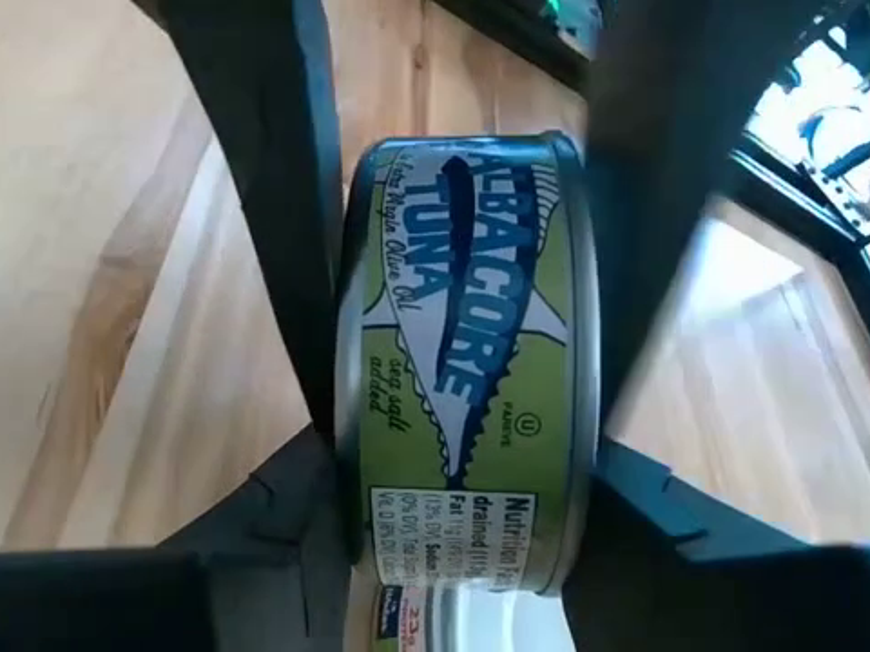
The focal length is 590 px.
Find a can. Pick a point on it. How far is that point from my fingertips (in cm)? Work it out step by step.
Where the fingertips would meet: at (455, 426), depth ≈ 10.9 cm
Can: at (468, 363), depth ≈ 7.5 cm
Ahead = object depth - fingertip depth = 7.5 - 10.9 = -3.4 cm
Right of the fingertips ≈ -0.2 cm
Down from the fingertips ≈ -1.4 cm
Distance = √(ahead² + right² + down²) = √((-3.4)² + (-0.2)² + (-1.4)²) = 3.7 cm
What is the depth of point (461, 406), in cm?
7.5
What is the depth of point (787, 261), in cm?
44.4
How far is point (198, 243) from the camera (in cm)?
18.4
